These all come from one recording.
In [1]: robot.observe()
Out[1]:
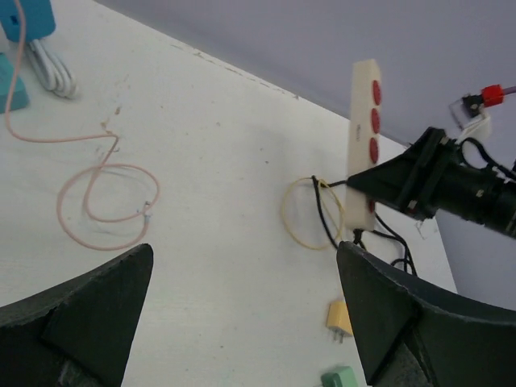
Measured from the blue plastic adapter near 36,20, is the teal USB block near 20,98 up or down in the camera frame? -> Down.
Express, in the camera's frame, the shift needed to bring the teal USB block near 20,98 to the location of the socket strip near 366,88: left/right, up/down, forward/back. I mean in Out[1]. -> 0.436 metres right, 0.043 metres up and 0.090 metres forward.
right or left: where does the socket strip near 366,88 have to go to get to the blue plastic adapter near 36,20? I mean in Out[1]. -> Left.
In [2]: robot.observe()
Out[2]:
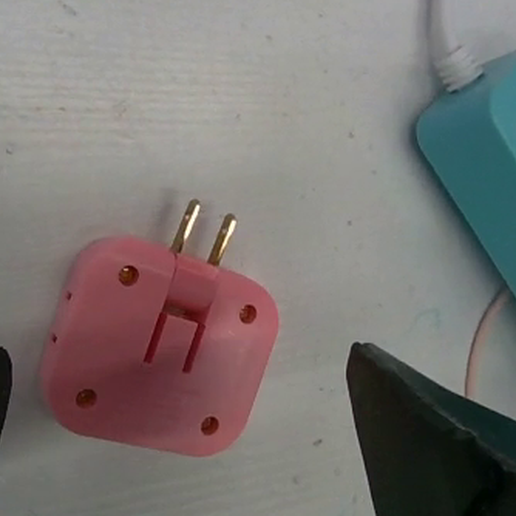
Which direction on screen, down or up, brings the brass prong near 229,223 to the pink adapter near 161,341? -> Down.
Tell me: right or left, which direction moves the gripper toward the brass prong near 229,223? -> Right.
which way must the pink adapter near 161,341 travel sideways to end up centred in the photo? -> Right.
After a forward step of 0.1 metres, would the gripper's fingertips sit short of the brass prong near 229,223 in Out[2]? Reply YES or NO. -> NO.
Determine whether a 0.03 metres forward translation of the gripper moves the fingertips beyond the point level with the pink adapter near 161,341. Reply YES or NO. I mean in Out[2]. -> YES.
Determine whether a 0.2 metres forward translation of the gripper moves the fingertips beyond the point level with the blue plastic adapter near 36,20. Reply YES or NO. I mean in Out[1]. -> NO.
